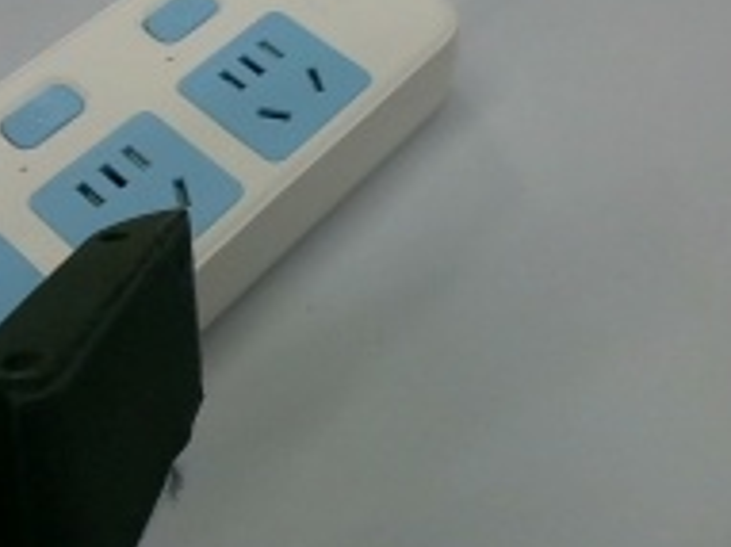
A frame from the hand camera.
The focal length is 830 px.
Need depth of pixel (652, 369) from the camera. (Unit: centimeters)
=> 19.6cm
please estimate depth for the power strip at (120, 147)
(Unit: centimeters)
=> 18.7cm
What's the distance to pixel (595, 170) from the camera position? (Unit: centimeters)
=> 22.0cm
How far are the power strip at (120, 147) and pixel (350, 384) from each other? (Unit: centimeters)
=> 7.4cm
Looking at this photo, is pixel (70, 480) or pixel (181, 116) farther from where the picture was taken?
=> pixel (181, 116)
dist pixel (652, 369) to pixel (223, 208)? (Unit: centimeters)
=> 10.6cm
